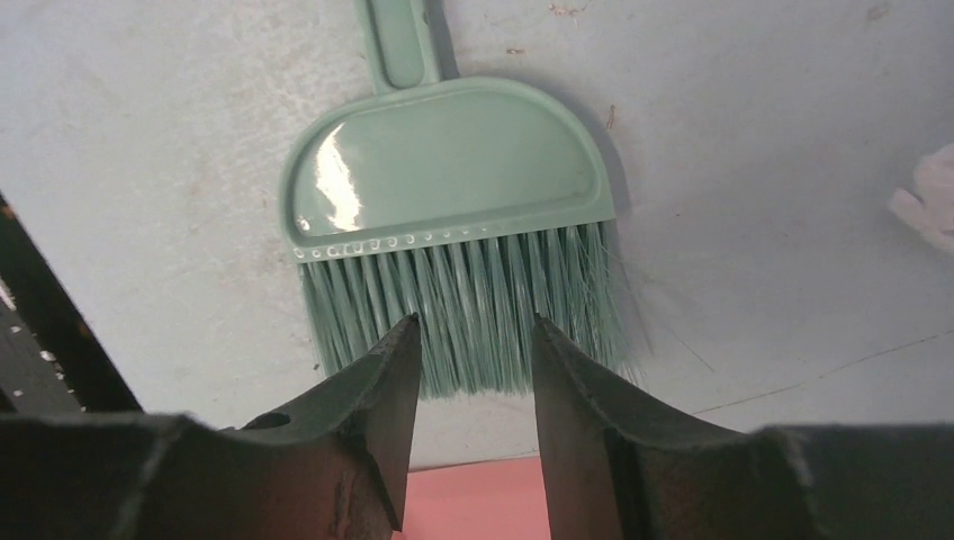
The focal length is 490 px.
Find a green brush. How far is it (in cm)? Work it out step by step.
Pixel: (446, 199)
Opposite edges: (434, 44), (460, 389)
Size in the image = √((460 - 434)² + (389 - 44)²) = 346 px
True size ≈ 13.1 cm
Depth = focal length × true size / size in the image = 490 × 13.1 / 346 = 18.6 cm
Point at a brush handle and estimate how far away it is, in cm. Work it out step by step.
Pixel: (395, 25)
Opposite edges: (366, 47), (431, 35)
Size in the image = √((431 - 366)² + (47 - 35)²) = 66 px
True size ≈ 2.2 cm
Depth = focal length × true size / size in the image = 490 × 2.2 / 66 = 16.3 cm
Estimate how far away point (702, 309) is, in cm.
17.6
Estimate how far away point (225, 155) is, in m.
0.18
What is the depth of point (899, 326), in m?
0.17
